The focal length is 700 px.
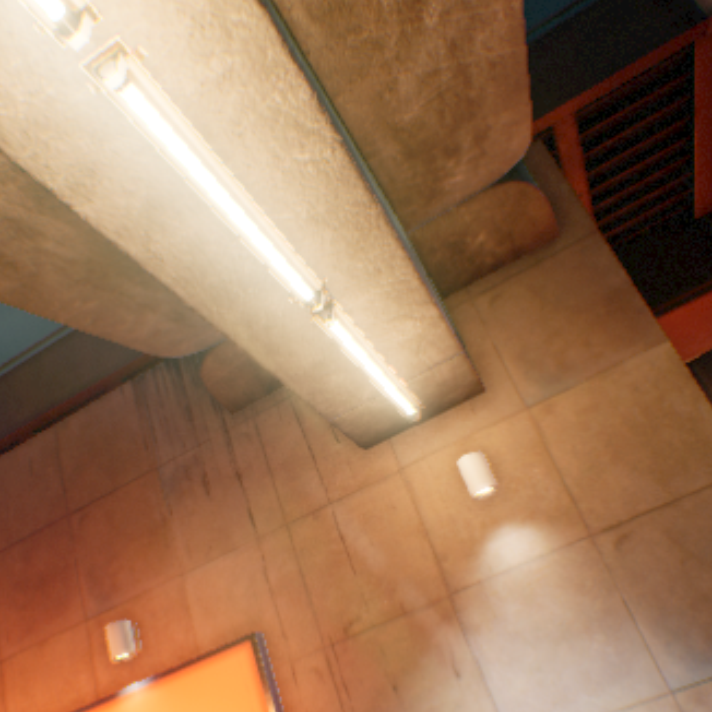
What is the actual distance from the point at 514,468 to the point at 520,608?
4.68 feet

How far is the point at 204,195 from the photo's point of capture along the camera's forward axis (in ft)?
14.2

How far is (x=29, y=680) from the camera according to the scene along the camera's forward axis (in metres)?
8.35

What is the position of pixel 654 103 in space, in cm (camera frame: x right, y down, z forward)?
(389, -321, 999)

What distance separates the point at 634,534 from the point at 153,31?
565cm

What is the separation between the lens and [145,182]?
4147 millimetres

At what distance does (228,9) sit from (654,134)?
823cm

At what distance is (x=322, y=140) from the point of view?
4350 millimetres

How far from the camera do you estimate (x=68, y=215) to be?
5.05 meters

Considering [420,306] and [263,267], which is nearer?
[263,267]

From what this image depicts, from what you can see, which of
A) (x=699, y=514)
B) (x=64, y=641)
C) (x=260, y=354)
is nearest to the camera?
(x=260, y=354)

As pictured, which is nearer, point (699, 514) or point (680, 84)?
point (699, 514)

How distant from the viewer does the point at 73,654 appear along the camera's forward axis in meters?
8.27

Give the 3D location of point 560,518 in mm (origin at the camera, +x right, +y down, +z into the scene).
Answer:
(2008, 1635, 6829)

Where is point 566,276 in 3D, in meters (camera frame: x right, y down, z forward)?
(2.27, -0.81, 7.94)

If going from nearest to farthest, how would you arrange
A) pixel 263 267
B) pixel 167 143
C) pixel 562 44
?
pixel 167 143 → pixel 263 267 → pixel 562 44

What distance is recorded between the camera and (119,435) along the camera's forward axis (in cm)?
947

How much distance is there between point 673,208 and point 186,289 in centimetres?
925

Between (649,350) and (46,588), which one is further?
(46,588)

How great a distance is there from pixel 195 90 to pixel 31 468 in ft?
25.5

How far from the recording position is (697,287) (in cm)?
1098

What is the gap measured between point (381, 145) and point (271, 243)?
169 centimetres

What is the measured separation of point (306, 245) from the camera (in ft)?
16.4
